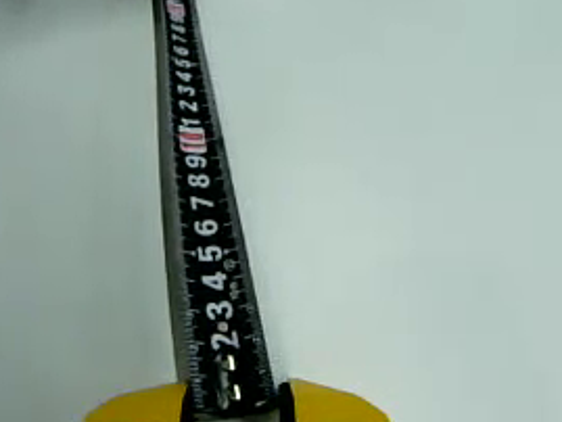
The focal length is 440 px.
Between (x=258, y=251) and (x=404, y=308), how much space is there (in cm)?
5.7

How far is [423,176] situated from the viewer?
7.33 inches

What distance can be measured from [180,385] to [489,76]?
22.8cm

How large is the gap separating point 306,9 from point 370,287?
0.179 m

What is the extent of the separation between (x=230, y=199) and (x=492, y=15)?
24.1 cm

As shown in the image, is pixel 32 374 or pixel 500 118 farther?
pixel 500 118

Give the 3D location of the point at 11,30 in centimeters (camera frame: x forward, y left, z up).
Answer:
(22.8, 17.2, 11.3)

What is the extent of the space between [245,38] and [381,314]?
0.537 ft

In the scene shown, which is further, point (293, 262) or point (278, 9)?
point (278, 9)

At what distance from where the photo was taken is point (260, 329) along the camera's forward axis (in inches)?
5.60

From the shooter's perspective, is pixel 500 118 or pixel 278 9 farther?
pixel 278 9

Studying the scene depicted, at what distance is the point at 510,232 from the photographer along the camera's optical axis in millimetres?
171

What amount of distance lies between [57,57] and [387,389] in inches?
9.04

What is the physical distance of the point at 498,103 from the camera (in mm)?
218

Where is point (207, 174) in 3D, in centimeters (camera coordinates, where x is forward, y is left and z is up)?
(17.2, 2.9, 1.4)

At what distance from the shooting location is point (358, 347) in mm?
142

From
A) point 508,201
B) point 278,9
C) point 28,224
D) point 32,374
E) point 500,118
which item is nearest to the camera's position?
point 32,374

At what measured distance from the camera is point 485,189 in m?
0.184

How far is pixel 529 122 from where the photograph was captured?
21.2cm

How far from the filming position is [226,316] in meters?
0.140

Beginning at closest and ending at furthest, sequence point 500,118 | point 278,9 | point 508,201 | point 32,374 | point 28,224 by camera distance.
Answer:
point 32,374 < point 28,224 < point 508,201 < point 500,118 < point 278,9

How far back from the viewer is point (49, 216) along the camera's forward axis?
0.524 ft

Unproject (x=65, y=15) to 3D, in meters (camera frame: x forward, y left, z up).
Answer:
(0.237, 0.136, 0.122)
